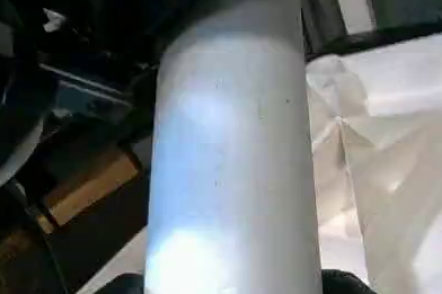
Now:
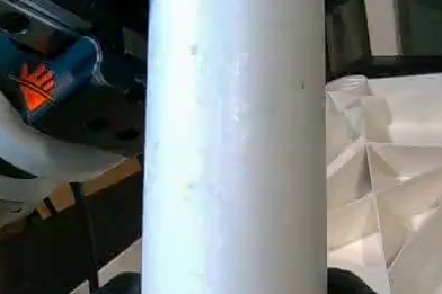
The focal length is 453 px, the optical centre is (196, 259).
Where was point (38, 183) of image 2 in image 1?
moved
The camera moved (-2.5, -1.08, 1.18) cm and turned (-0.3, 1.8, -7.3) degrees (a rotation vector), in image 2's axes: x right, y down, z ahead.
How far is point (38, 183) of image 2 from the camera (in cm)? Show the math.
In image 1: it moved, so can't triangulate
Depth ≈ 19.0 cm
